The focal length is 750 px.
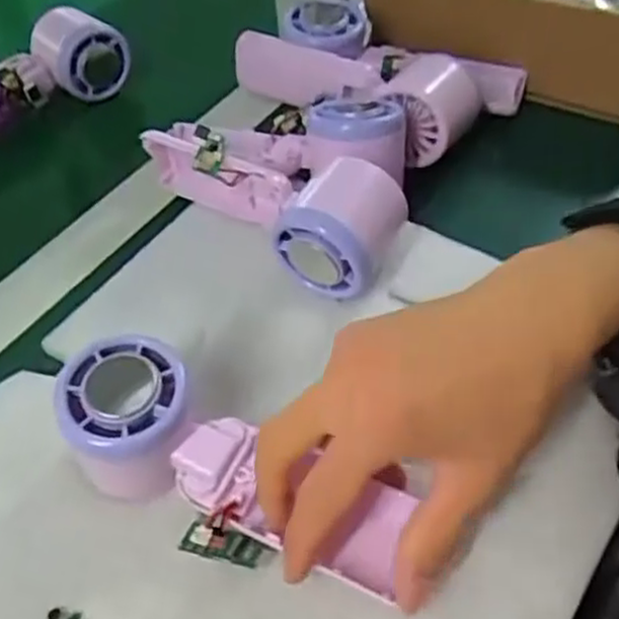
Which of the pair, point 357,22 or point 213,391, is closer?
point 213,391

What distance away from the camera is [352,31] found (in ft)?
1.598

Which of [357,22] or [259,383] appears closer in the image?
[259,383]

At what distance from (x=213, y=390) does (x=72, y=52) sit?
292 millimetres

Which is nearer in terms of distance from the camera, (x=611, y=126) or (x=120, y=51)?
(x=611, y=126)

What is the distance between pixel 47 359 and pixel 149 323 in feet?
0.187

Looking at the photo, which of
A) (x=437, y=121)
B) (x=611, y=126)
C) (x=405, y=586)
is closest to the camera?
(x=405, y=586)

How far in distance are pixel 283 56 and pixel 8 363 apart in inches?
10.20

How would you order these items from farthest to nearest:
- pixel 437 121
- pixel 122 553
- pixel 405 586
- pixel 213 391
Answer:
pixel 437 121, pixel 213 391, pixel 122 553, pixel 405 586

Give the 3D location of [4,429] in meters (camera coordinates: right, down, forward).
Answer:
(-0.148, 0.058, 0.364)

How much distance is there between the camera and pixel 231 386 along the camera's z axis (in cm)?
37.9

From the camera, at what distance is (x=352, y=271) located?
14.77 inches

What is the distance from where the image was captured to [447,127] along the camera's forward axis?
1.439 ft

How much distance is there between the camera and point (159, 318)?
418 millimetres

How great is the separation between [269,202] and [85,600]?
0.210 metres

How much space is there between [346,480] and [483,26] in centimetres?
43.3

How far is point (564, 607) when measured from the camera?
0.300 meters

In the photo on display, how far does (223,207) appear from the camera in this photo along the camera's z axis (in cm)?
46.0

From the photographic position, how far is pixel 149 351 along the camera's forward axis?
323 mm

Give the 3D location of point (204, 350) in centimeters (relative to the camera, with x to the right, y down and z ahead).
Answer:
(-5.3, 2.0, 37.8)

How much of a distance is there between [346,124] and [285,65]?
0.371 feet

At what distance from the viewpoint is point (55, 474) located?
0.345m

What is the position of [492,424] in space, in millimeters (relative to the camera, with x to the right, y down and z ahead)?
(64, 40, 265)
